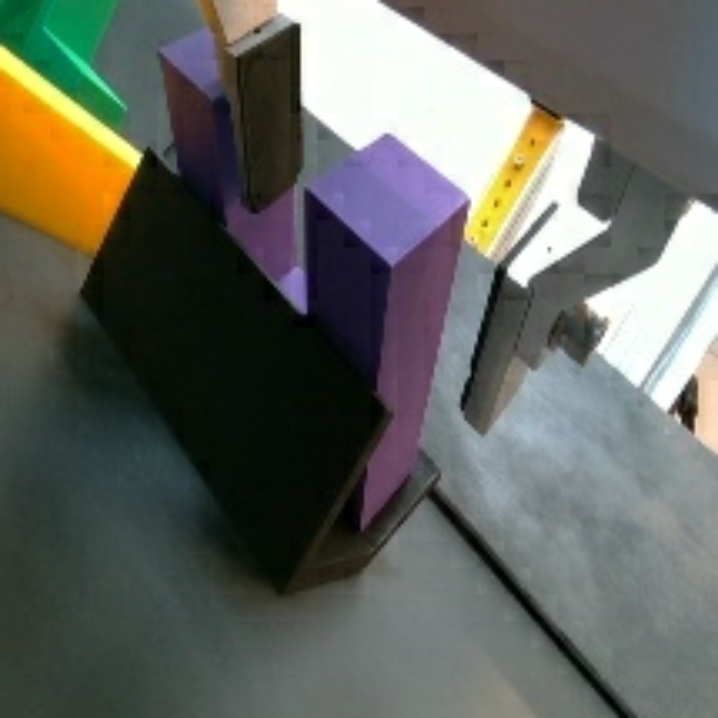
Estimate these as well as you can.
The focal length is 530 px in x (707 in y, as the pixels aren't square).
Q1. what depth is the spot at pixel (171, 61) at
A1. About 0.157 m.

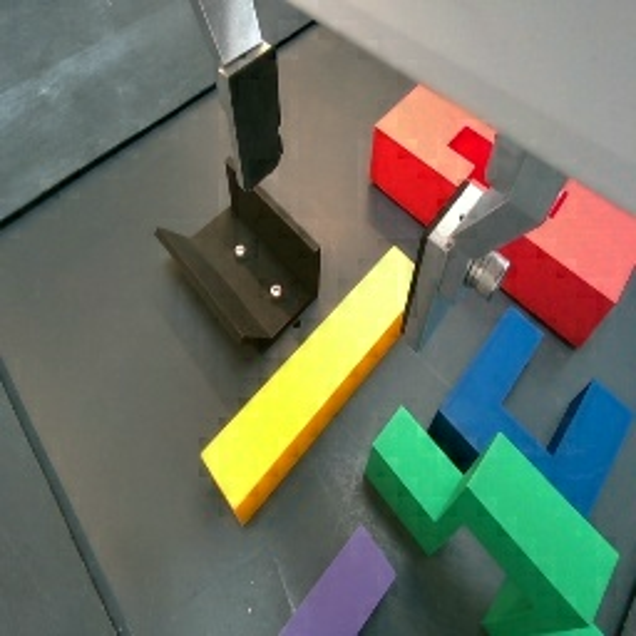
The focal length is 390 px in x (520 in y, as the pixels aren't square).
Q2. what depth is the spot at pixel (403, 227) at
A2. About 0.392 m.

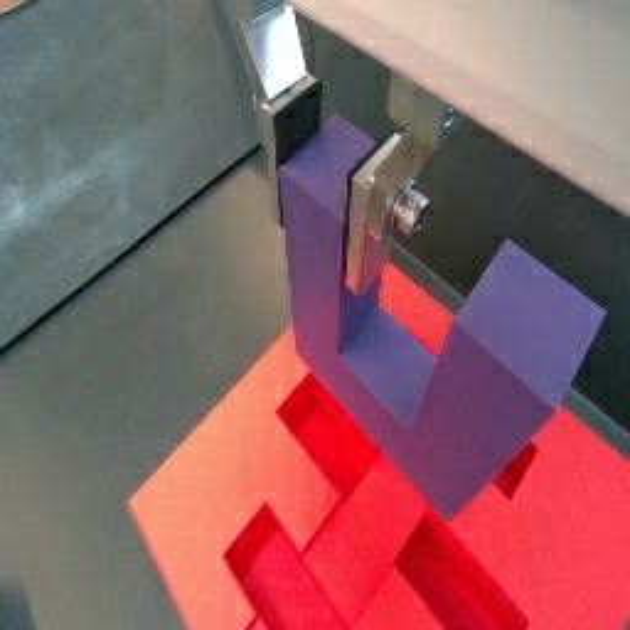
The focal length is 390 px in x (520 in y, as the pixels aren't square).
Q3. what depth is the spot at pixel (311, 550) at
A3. About 0.229 m.

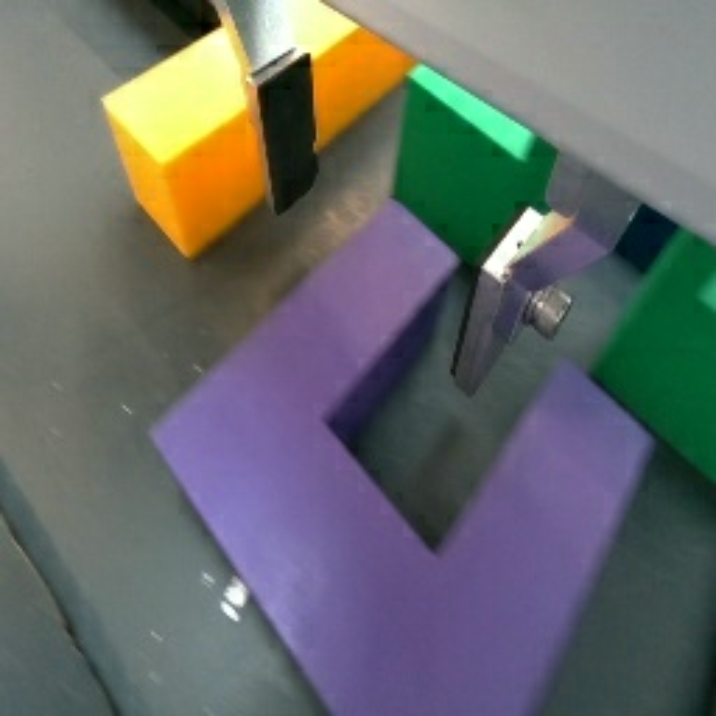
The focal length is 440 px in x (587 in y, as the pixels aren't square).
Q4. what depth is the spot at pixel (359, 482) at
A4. About 0.114 m.

